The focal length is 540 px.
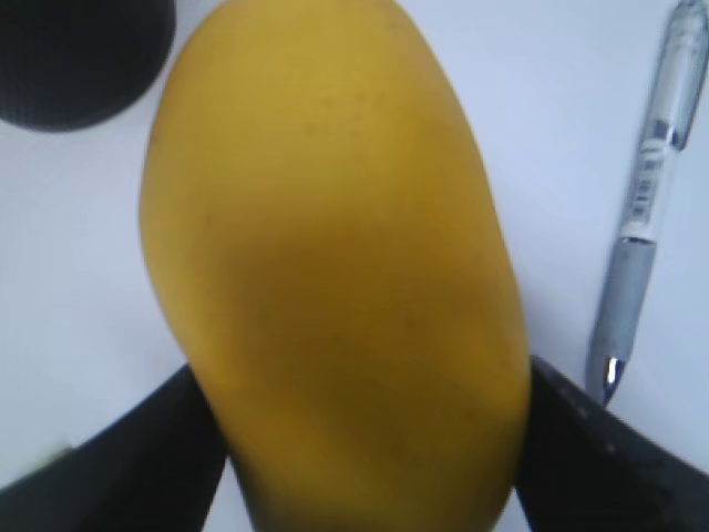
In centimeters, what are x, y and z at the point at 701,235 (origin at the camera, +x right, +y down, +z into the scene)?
(11.6, -0.3, 18.3)

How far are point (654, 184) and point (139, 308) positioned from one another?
0.170 meters

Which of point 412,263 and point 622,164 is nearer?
point 412,263

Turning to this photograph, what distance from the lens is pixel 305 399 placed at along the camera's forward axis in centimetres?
7.5

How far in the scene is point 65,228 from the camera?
0.583 ft

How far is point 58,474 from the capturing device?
0.073 m

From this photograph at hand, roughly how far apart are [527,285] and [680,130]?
6.9 centimetres

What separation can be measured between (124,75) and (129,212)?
0.043 metres

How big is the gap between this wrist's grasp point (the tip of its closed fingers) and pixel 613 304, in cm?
9.8

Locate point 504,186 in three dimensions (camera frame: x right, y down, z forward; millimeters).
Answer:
(50, -20, 182)

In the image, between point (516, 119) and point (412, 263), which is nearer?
point (412, 263)

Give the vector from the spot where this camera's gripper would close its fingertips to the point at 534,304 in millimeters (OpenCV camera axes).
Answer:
(57, -12, 60)

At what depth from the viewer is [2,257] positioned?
0.177m

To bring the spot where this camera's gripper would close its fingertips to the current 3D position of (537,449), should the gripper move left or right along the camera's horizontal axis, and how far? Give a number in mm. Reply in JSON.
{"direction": "right", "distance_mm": 31}

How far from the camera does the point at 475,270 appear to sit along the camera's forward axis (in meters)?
0.078

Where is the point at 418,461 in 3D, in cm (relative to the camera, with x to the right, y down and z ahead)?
(0.9, 3.1, 7.8)

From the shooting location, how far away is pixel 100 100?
0.556 ft

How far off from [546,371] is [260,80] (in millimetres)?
76

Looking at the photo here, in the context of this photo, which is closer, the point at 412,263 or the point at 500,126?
the point at 412,263

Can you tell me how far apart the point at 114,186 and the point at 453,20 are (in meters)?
0.125

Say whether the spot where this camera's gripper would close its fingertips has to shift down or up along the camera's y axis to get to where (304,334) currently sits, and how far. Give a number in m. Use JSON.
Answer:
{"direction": "up", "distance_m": 0.020}

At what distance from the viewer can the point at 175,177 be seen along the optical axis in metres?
0.076

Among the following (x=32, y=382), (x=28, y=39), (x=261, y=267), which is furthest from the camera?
(x=32, y=382)

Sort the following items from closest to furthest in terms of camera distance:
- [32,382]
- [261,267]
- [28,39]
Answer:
[261,267] < [28,39] < [32,382]

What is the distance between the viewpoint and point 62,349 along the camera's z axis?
0.176 m

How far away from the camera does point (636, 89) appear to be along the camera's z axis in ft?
0.607
